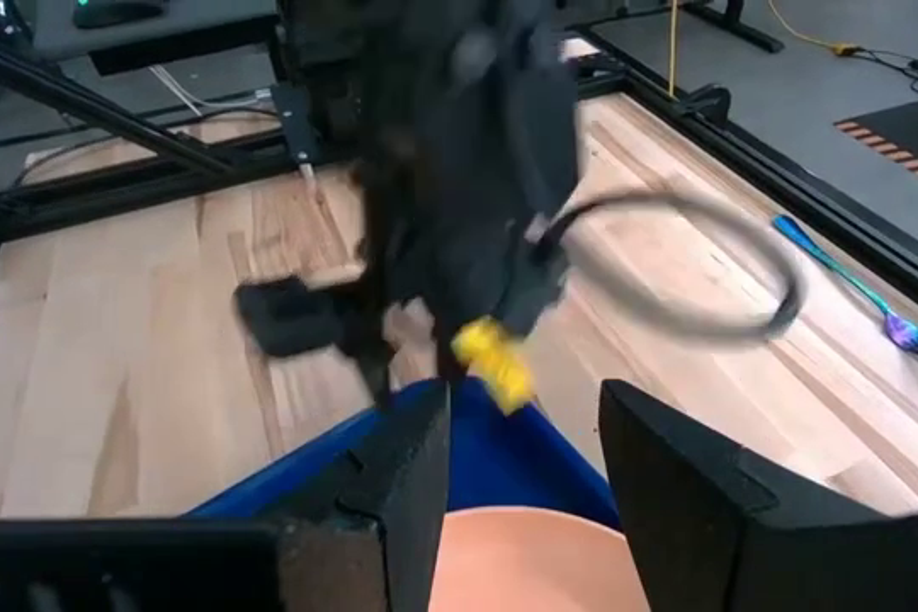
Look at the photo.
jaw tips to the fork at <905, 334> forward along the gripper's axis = 29 cm.
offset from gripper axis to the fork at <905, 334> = 31 cm right, then 11 cm down.
